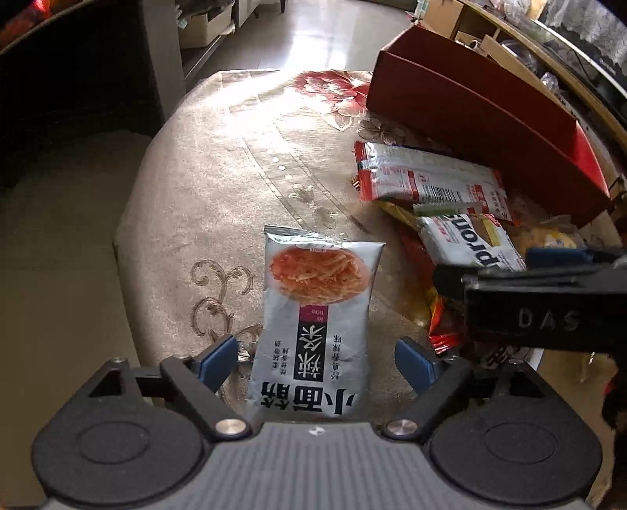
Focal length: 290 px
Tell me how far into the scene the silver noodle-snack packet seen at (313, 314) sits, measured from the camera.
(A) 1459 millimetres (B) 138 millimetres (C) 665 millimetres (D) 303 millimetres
(B)
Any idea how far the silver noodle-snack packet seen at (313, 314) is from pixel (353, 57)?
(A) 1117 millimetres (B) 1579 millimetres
(A)
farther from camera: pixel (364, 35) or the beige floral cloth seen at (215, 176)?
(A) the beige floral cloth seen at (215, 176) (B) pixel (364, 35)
(B)
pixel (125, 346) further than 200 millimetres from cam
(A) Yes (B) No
(A)
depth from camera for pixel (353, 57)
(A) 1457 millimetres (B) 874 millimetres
(B)
